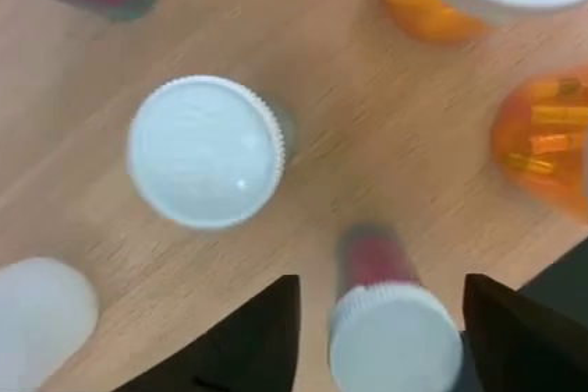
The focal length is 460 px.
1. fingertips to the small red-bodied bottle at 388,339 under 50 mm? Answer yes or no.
yes
